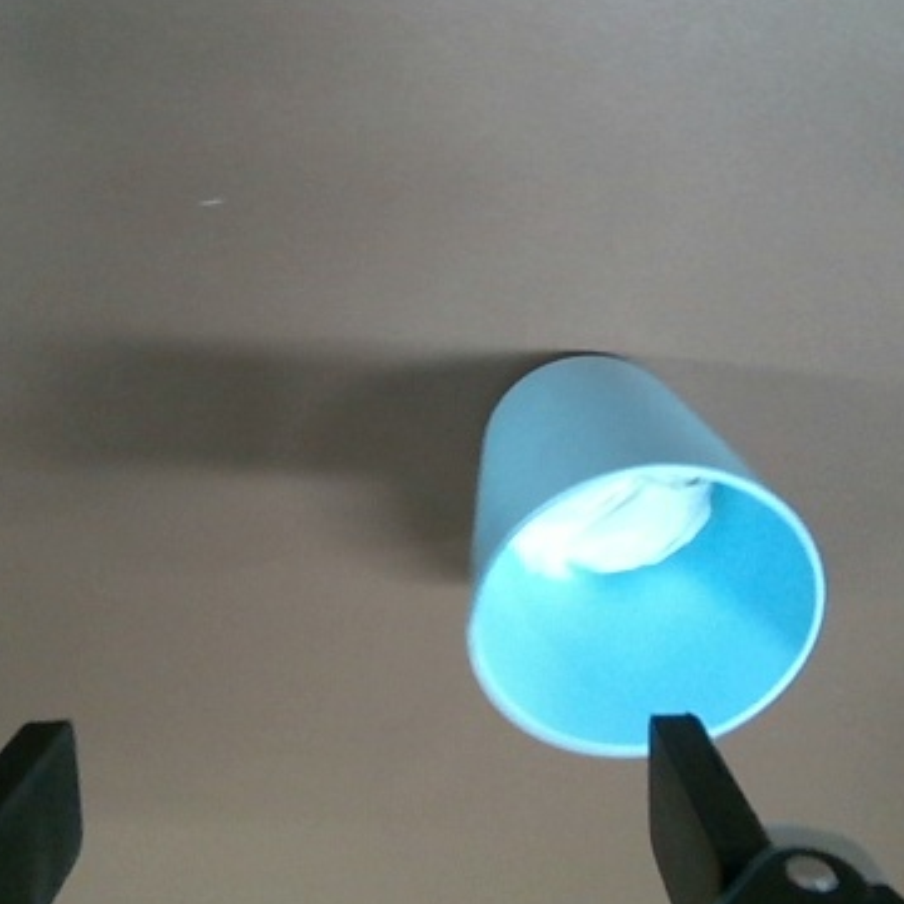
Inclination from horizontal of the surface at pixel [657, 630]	80 deg
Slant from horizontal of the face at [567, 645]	83 deg
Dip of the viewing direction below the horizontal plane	60 deg
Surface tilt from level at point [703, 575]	79 deg
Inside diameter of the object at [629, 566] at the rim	71 millimetres
